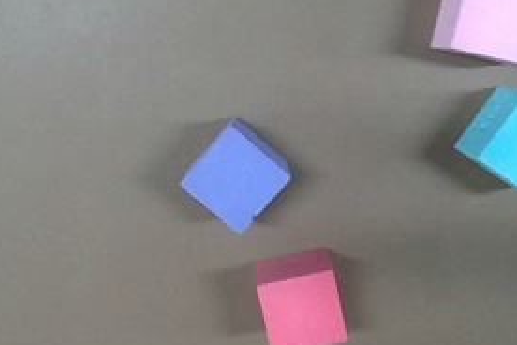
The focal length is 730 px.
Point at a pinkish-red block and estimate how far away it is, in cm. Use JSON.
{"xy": [295, 285], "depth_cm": 55.0}
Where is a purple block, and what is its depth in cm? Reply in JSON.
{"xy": [493, 14], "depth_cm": 51.0}
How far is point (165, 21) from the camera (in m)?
0.58
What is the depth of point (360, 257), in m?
0.61
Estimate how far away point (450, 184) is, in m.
0.59
